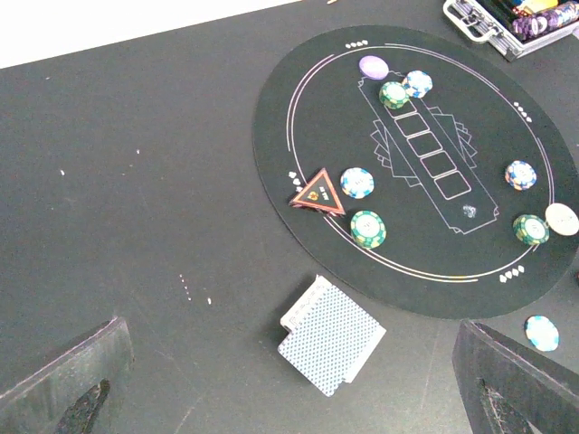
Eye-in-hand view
Question: Please work out how wide the green chip near (366,226) is. Use a full sentence.
Answer: The span of the green chip near (366,226) from edge to edge is 0.042 metres.

Question: Depth-wise, the blue-and-white chip near (541,332) or the purple disc: which comes first? Use a full sentence.
Answer: Between the blue-and-white chip near (541,332) and the purple disc, the one that comes first in depth is the blue-and-white chip.

Question: How far away does the green chip near (366,226) sit from the point where this was shot? Use a full sentence.
Answer: The distance from the camera to the green chip near (366,226) is 0.415 metres.

